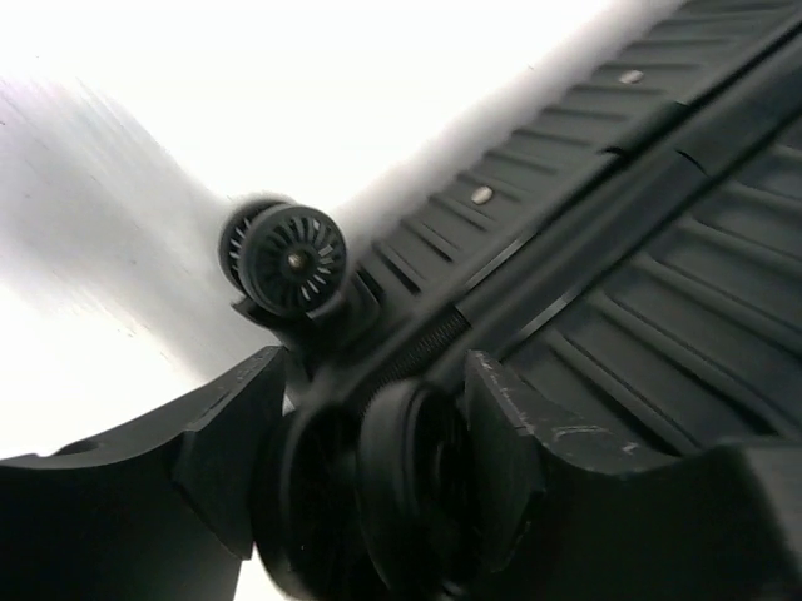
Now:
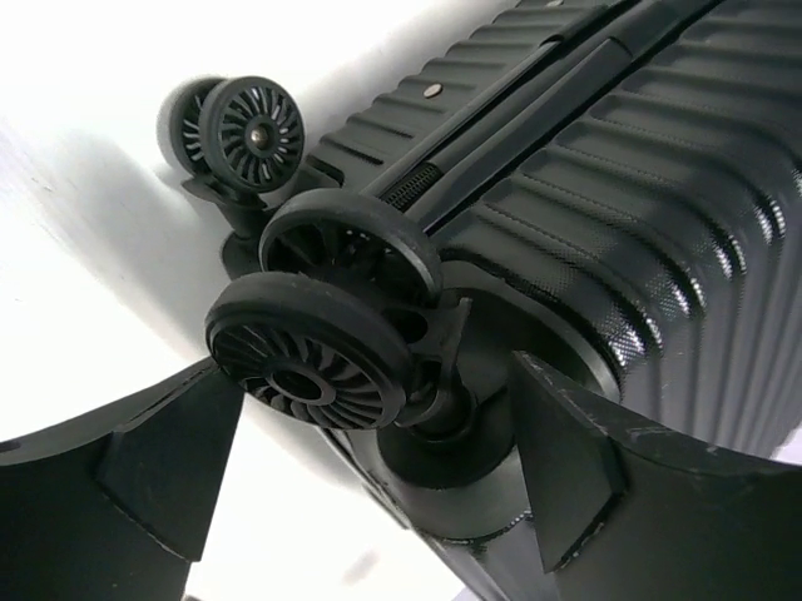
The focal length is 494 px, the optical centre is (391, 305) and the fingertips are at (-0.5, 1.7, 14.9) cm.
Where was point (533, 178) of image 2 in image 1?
[571, 342]
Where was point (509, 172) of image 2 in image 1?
[547, 330]
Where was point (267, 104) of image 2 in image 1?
[303, 232]
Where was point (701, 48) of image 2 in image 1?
[796, 159]
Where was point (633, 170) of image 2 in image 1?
[680, 346]
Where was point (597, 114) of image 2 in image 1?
[658, 255]
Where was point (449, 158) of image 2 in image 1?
[478, 304]
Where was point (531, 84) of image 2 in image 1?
[584, 205]
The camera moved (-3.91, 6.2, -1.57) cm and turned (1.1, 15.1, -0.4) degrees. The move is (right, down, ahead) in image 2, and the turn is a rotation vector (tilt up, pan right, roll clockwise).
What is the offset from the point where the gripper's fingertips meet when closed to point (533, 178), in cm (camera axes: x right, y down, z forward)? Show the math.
Match in image 1: (571, 342)
Lens distortion: small
Corrected for the turn = (571, 342) rotated by (-1.1, -15.1, 0.4) degrees = (433, 350)
Disparity in y = 350 - 178 = 172 px
Pixels from centre = 350 - 305 = 45 px
Depth = (focal length · move down - pixels from centre · move ahead) / disparity = (494 · 6.2 - 45 · (-1.57)) / 172 = (3062.8 - (-70.65)) / 172 = 3133.45 / 172 = 18.2 cm
Right of the camera = (x - centre x) · depth / focal length = (533 - 391) · 18.2 / 494 = 5.2 cm
Down from the camera = (y - centre y) · depth / focal length = (178 - 305) · 18.2 / 494 = -4.7 cm
From the fingertips = (right, down, depth) - fingertips = (5.2, -4.7, 18.2) - (-0.5, 1.7, 14.9) = (5.7, -6.4, 3.3) cm
Between the fingers? no
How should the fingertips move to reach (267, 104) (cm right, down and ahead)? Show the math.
Match in image 1: (303, 232)
Lens distortion: small
Corrected for the turn = (303, 232) rotated by (-1.1, -15.1, 0.4) degrees = (160, 235)
Disparity in y = 235 - 104 = 131 px
Pixels from centre = 235 - 305 = -70 px
Depth = (focal length · move down - pixels from centre · move ahead) / disparity = (494 · 6.2 - (-70) · (-1.57)) / 131 = (3062.8 - 109.9) / 131 = 2952.9 / 131 = 22.5 cm
Right of the camera = (x - centre x) · depth / focal length = (267 - 391) · 22.5 / 494 = -5.6 cm
Down from the camera = (y - centre y) · depth / focal length = (104 - 305) · 22.5 / 494 = -9.2 cm
From the fingertips = (right, down, depth) - fingertips = (-5.6, -9.2, 22.5) - (-0.5, 1.7, 14.9) = (-5.1, -10.9, 7.6) cm
Between the fingers? no
